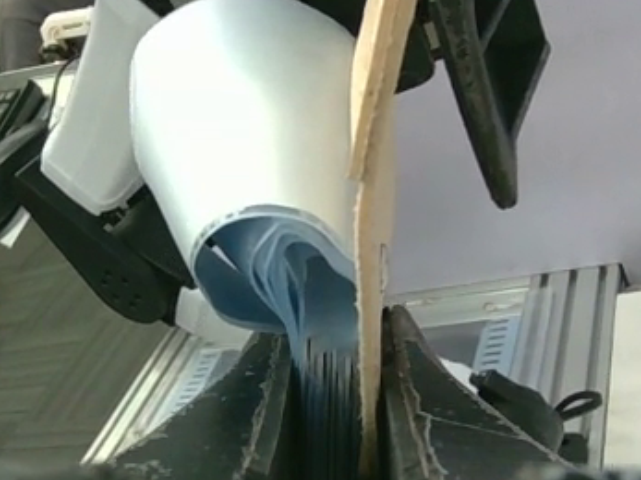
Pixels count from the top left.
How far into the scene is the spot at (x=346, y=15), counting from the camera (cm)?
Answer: approximately 22.4cm
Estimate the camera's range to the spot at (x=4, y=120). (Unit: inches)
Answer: approximately 26.8in
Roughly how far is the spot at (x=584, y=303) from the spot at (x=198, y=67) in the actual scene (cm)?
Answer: approximately 67.3cm
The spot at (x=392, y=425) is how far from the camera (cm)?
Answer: approximately 9.2cm
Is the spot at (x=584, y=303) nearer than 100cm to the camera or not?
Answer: yep
